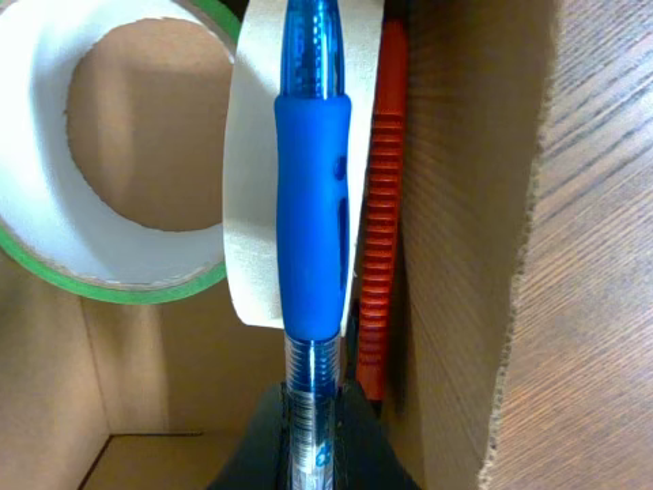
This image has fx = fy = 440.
Operator: depth from camera for the point at (531, 440)
Report lengths in centimetres. Answer in a sentence.
Robot: The point at (531, 440) is at a depth of 21.2 centimeters.
Operator: Check whether the distance from the camera to the point at (99, 249) is below 30 centimeters.
Robot: Yep.
Operator: From the camera, how far is the point at (468, 139) (centimetres)? Answer in a sentence.
Robot: The distance between the lens and the point at (468, 139) is 9.6 centimeters.
Operator: please estimate depth for the point at (219, 411)
Report lengths in centimetres. Answer in a sentence.
Robot: Along the camera's viewing axis, the point at (219, 411) is 20.0 centimeters out.
Operator: ok so the point at (361, 407) and the point at (15, 37), which one is further away from the camera in this shot
Answer in a sentence.
Robot: Of the point at (361, 407) and the point at (15, 37), the one with the larger depth is the point at (15, 37).
Operator: how far is it the point at (195, 312) to the point at (99, 249)
Report lengths in centimetres. Answer in a sentence.
Robot: The point at (195, 312) and the point at (99, 249) are 5.4 centimeters apart.
